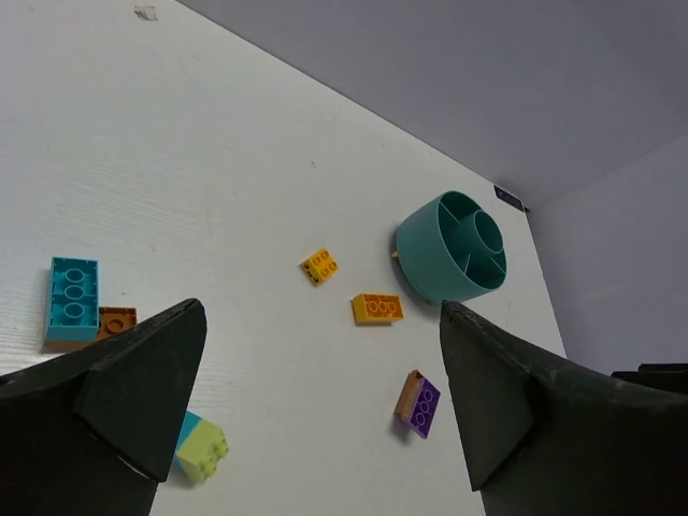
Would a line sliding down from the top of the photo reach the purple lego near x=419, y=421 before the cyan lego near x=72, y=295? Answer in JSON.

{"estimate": "no"}

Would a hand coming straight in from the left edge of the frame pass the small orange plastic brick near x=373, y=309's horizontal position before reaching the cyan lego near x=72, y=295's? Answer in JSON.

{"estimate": "no"}

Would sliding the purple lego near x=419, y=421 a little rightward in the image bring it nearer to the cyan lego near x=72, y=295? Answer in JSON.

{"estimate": "no"}

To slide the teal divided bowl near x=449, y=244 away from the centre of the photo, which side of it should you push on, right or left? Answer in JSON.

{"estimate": "left"}

